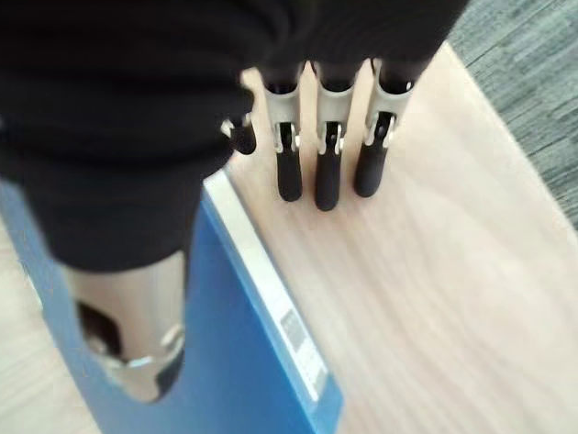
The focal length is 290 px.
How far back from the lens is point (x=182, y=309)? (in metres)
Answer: About 0.07 m.
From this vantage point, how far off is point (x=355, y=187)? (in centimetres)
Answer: About 16 cm.
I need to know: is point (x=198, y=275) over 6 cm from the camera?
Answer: Yep.
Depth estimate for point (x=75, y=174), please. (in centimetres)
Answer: About 5 cm.
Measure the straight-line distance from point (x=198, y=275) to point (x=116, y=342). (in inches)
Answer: About 2 in.
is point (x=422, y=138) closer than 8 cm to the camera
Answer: Nope.
